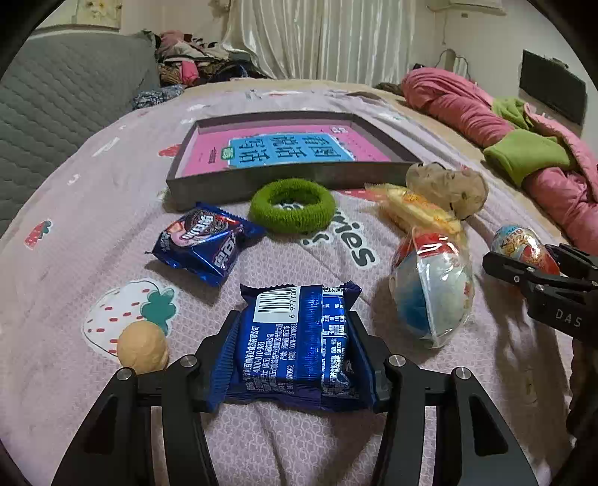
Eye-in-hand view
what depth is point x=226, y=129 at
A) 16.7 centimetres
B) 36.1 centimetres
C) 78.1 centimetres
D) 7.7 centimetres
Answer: B) 36.1 centimetres
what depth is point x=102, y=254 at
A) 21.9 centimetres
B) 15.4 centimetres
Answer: B) 15.4 centimetres
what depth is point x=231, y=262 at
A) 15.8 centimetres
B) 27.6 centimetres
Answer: A) 15.8 centimetres
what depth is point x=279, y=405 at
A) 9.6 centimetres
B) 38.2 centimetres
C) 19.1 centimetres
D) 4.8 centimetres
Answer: A) 9.6 centimetres
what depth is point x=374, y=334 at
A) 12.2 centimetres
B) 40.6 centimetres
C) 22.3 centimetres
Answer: A) 12.2 centimetres
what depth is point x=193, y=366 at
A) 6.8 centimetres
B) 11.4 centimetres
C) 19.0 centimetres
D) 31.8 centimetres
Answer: A) 6.8 centimetres
